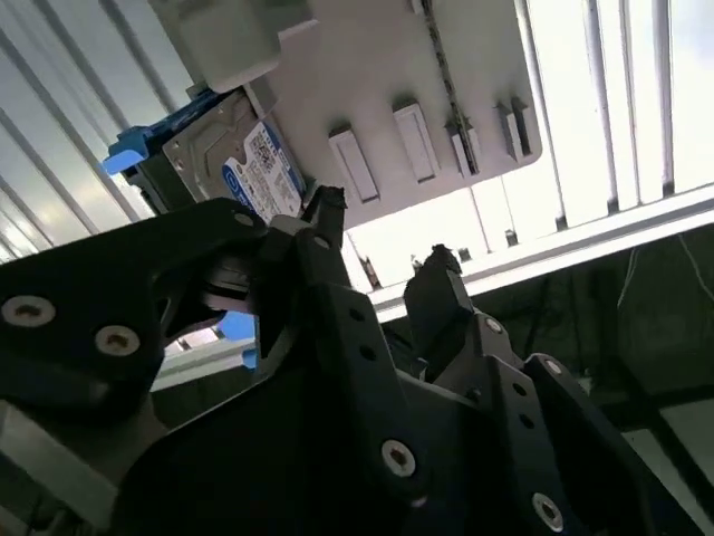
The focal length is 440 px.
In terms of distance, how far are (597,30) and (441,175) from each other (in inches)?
5.18

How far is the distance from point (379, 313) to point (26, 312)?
1.144ft

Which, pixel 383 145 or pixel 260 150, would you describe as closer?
pixel 260 150

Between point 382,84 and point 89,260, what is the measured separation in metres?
0.255

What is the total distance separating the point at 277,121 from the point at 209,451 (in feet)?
0.901

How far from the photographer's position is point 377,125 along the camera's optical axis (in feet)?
0.997

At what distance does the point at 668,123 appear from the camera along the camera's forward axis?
1.007 feet

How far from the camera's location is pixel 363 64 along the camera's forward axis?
28.4cm

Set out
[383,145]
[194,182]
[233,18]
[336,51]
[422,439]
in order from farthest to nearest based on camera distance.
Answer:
[383,145]
[336,51]
[194,182]
[233,18]
[422,439]

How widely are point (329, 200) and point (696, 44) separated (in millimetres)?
294

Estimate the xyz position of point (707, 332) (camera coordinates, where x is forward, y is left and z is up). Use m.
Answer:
(1.433, -1.157, -0.217)

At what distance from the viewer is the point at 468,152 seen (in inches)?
11.47

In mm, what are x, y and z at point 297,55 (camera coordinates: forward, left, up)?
(281, 37, 135)

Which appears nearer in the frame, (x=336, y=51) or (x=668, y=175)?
(x=336, y=51)

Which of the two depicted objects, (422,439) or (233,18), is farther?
(233,18)

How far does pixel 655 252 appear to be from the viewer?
1.282 metres

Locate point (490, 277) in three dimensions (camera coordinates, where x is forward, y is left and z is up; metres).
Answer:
(0.379, -0.116, -0.010)

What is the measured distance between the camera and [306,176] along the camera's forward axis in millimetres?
325

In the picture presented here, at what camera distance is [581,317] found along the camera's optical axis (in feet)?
4.614

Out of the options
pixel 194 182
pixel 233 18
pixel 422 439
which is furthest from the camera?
pixel 194 182

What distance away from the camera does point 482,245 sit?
363 mm

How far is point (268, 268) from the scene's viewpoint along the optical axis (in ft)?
0.343
